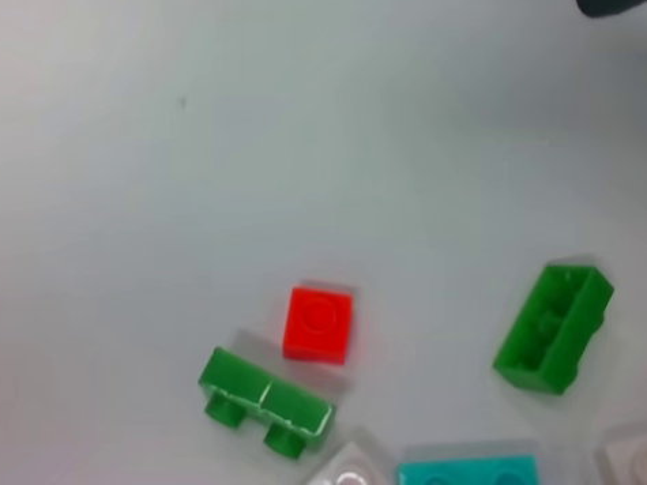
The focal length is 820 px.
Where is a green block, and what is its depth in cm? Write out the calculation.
Pixel: (538, 358)
Edges: (525, 389), (586, 266)
Span in the image = sqrt((586 - 525)^2 + (389 - 266)^2) = 137 px
Real span ≈ 3.4 cm
Distance from the camera = focal length * real span / span in the image = 820 * 3.4 / 137 = 20.4 cm
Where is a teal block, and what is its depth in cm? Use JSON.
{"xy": [501, 465], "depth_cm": 18.9}
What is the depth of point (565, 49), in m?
0.249
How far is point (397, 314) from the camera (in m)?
0.212
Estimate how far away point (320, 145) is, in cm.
23.4
